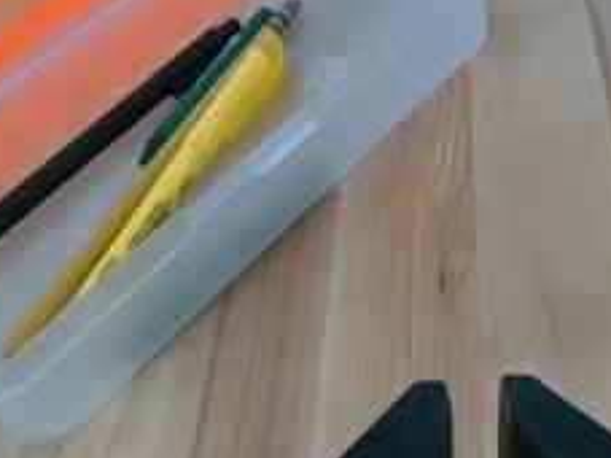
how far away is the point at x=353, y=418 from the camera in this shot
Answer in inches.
8.6

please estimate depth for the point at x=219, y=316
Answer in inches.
10.3

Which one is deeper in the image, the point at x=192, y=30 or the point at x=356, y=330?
point at x=192, y=30

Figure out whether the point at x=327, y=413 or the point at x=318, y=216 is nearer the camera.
point at x=327, y=413

